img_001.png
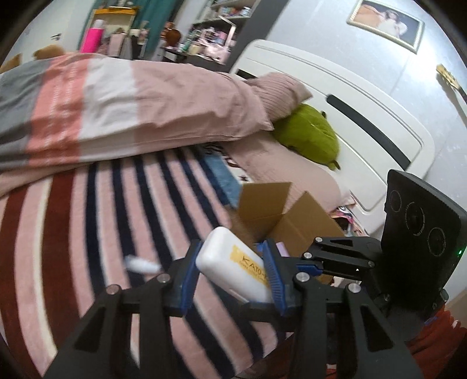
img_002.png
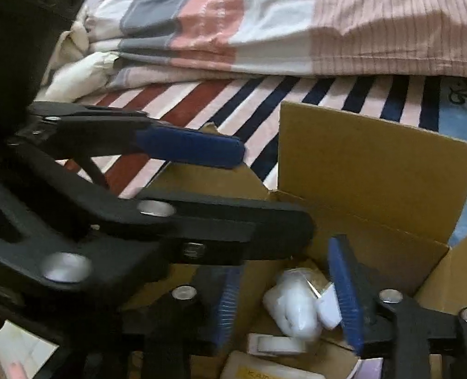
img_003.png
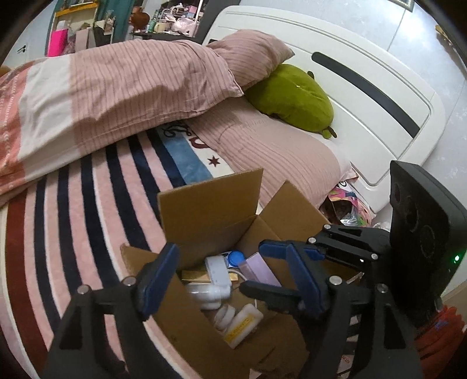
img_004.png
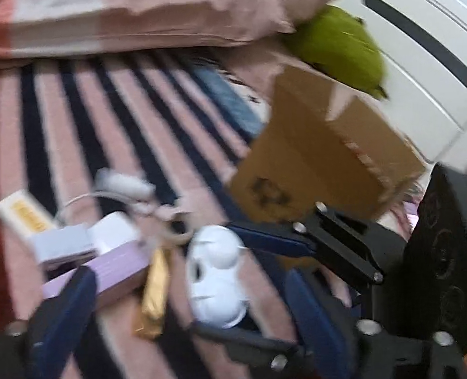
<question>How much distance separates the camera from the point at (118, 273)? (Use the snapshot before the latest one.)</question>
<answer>0.22 meters</answer>
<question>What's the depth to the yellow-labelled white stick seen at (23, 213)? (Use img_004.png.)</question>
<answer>0.21 meters</answer>
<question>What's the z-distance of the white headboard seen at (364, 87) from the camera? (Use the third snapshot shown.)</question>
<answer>0.44 meters</answer>
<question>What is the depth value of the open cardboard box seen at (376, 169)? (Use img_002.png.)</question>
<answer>0.15 meters</answer>
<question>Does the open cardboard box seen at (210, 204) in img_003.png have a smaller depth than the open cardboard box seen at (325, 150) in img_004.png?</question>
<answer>yes</answer>
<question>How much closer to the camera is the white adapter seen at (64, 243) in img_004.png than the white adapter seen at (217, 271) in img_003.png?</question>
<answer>0.05 meters</answer>
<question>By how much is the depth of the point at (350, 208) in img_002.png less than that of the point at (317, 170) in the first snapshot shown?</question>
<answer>0.44 meters</answer>
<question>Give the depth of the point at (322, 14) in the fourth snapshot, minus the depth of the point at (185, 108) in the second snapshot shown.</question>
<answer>0.17 meters</answer>
